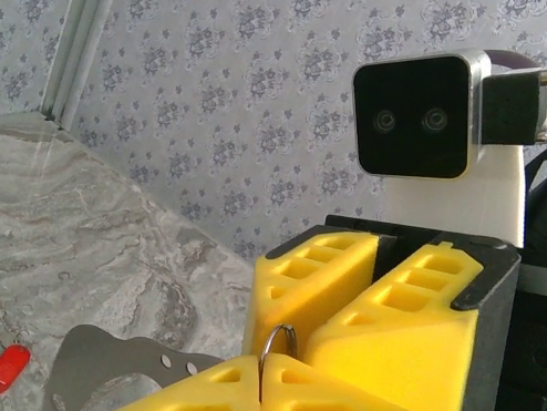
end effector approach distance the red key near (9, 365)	20.6 centimeters
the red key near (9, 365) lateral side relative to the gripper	Left
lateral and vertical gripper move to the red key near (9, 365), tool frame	21.0 centimeters to the left, then 19.8 centimeters down
